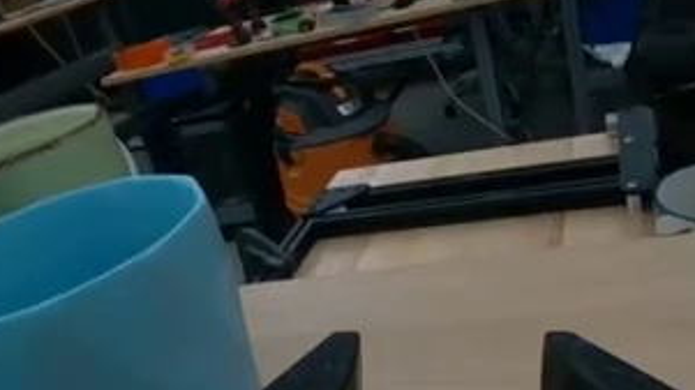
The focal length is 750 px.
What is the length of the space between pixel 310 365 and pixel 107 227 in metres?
0.160

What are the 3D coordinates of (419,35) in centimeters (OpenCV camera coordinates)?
(35.4, -77.3, 369.1)

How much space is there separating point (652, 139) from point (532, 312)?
45.7 centimetres

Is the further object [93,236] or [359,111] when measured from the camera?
[359,111]

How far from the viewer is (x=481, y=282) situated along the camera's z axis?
310 mm

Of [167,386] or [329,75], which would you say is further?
[329,75]

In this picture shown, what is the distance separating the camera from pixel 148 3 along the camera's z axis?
3868 mm

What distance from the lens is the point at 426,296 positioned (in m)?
0.309

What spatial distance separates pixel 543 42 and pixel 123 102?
1.868 m

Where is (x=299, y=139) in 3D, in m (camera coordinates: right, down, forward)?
(-0.161, -0.184, 2.571)

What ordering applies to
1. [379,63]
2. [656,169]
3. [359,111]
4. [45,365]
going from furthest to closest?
[379,63] → [359,111] → [656,169] → [45,365]

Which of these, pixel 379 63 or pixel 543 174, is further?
pixel 379 63

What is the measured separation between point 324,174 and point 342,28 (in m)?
0.587

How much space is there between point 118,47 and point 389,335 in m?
3.972

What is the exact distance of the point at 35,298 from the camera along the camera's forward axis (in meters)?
0.232

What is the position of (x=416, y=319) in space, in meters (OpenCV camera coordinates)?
(0.028, 0.050, 0.296)

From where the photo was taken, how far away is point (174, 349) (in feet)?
0.593

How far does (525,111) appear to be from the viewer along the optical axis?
3398 mm

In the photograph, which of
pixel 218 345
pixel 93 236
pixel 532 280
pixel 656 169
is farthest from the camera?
pixel 656 169

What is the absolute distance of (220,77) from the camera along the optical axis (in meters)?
3.083

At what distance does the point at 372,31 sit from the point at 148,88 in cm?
102.4

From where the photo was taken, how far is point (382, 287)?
0.328 metres

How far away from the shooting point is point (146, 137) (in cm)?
309.2
